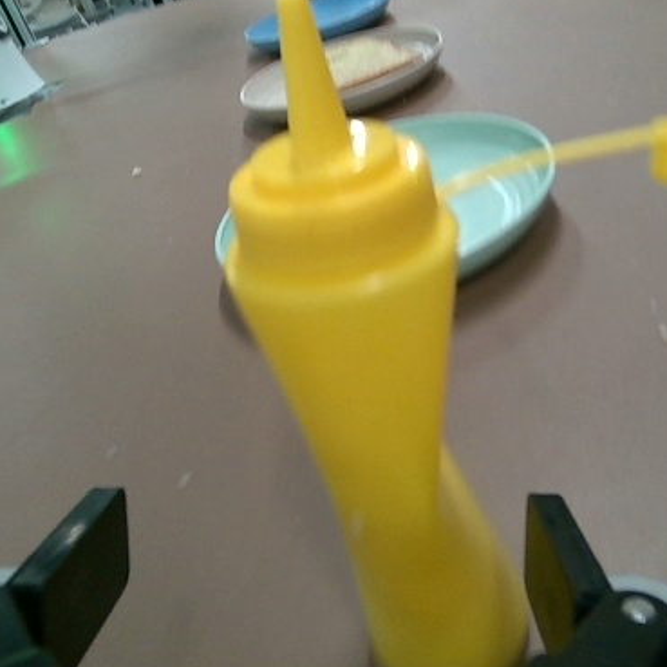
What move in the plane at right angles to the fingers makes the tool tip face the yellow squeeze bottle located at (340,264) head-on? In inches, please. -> About 0.2 in right and 2.5 in up.
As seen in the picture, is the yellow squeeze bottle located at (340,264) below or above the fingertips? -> The yellow squeeze bottle located at (340,264) appears above the fingertips in the picture.
